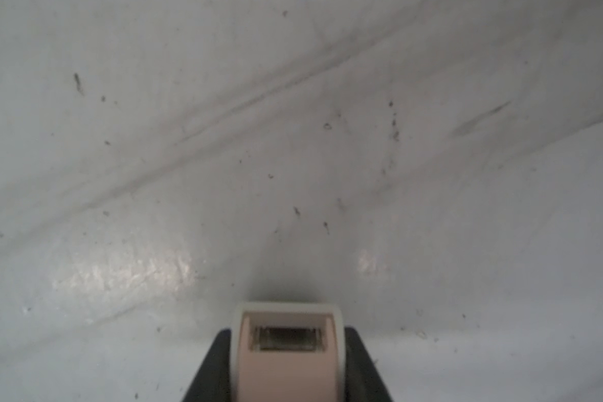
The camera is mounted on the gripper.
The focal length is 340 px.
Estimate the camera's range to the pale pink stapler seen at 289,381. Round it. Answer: about 0.08 m
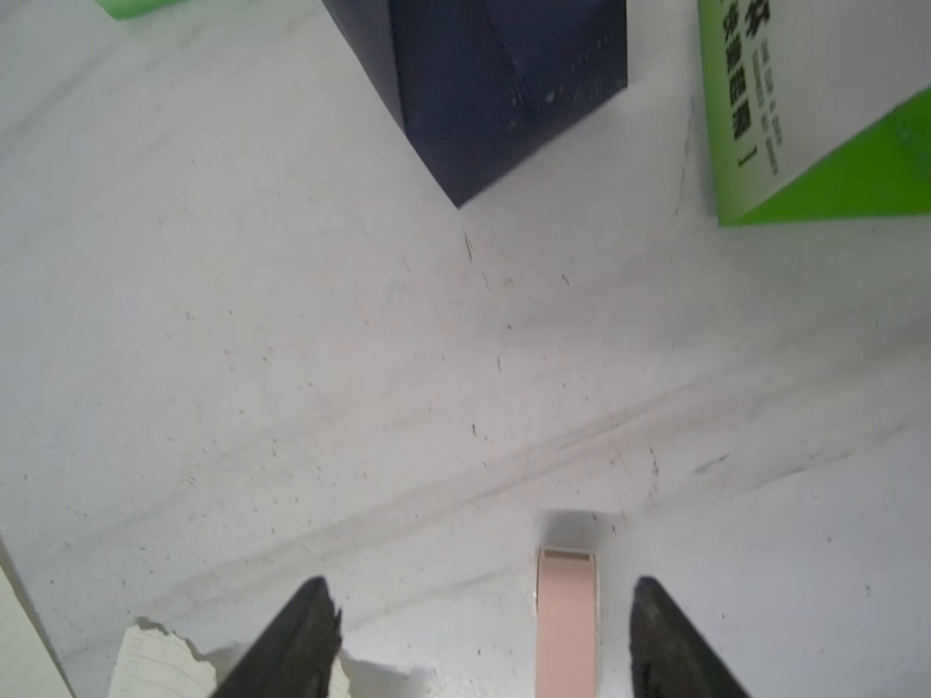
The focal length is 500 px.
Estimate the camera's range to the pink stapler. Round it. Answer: about 0.20 m
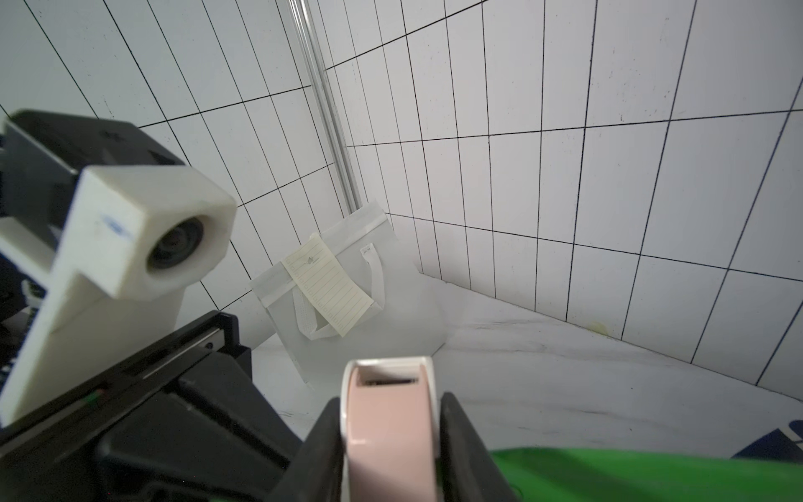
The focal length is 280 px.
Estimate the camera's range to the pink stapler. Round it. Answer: about 0.08 m
